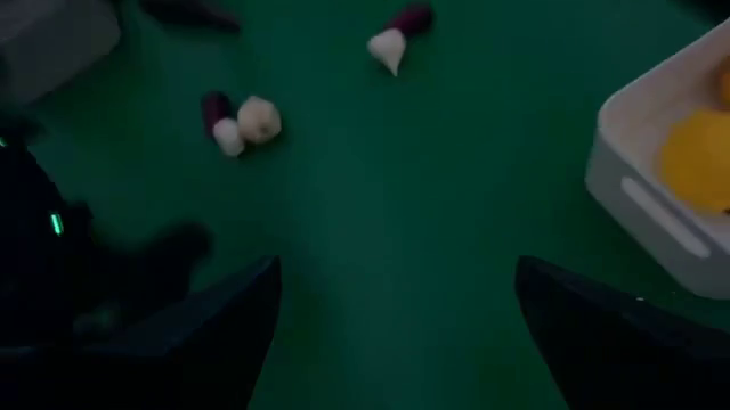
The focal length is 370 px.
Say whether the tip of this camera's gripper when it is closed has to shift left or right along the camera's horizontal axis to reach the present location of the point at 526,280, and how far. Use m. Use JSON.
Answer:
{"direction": "right", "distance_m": 0.032}

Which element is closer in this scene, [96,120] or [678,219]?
[678,219]

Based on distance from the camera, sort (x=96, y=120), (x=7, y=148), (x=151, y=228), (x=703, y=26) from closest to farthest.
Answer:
(x=7, y=148) → (x=703, y=26) → (x=151, y=228) → (x=96, y=120)

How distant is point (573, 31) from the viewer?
1.076ft

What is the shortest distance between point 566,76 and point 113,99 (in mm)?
531

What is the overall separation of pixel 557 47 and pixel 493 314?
24.1cm

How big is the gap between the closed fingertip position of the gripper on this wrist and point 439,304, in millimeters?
188

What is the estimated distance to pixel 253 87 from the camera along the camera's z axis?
41.6 centimetres

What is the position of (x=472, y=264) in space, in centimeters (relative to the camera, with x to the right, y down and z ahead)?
(8.1, 4.4, 28.7)

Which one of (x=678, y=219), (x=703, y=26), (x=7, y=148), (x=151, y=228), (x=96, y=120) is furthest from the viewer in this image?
(x=96, y=120)

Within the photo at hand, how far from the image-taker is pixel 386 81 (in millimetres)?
368

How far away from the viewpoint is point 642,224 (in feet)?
0.76

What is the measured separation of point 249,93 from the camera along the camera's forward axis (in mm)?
415

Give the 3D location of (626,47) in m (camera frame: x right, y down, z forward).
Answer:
(0.217, -0.136, 0.309)

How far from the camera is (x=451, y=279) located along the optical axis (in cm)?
28.8

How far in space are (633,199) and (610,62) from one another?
15.2cm

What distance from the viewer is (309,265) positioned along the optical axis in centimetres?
32.5

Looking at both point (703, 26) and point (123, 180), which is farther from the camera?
point (123, 180)

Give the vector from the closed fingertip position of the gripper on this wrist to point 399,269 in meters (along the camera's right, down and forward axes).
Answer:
(0.015, 0.031, 0.192)

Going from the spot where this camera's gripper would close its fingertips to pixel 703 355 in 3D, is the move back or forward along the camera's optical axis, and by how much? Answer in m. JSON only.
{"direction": "back", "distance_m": 0.054}

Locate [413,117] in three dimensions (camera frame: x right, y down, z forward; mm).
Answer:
(42, -84, 345)

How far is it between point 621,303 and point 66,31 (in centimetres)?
63.7

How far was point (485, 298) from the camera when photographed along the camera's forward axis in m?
0.28

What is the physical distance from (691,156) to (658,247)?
0.201 feet

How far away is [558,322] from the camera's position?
87mm

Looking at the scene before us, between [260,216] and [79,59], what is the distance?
390mm

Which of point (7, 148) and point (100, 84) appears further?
point (100, 84)
